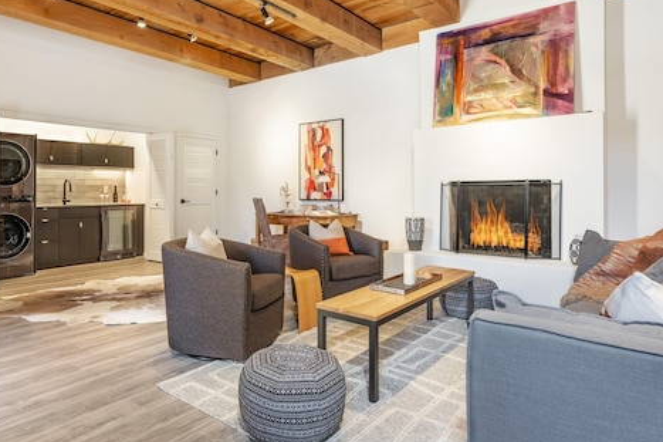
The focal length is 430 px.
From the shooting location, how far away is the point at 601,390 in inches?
45.5

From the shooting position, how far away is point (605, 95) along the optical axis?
4.33m

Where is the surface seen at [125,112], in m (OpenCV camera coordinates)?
(-3.02, -1.58, 6.00)

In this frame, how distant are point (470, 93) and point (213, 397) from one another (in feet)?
13.1

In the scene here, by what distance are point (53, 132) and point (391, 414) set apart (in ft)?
22.8

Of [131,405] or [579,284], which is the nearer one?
[131,405]

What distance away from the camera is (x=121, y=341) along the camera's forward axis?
314 centimetres

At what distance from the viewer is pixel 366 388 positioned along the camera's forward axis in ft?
8.19

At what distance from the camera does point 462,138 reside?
478 centimetres

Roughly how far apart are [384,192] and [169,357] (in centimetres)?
365

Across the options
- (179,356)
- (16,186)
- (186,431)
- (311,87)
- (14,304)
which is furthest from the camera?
(311,87)

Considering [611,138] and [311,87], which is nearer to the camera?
[611,138]

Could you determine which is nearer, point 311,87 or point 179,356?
point 179,356

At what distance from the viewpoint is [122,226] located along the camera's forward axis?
22.5ft

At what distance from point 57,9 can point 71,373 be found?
160 inches

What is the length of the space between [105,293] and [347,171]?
3.42 metres

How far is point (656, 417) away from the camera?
111cm

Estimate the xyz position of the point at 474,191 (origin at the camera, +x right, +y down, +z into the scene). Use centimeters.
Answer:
(154, -34, 478)

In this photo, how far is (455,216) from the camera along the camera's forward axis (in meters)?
4.90

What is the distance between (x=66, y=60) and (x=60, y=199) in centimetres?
244

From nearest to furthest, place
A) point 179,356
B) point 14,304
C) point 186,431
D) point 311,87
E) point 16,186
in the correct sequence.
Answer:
point 186,431, point 179,356, point 14,304, point 16,186, point 311,87

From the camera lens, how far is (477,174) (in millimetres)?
4716

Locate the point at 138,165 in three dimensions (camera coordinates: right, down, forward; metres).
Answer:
(-3.44, -0.99, 7.36)
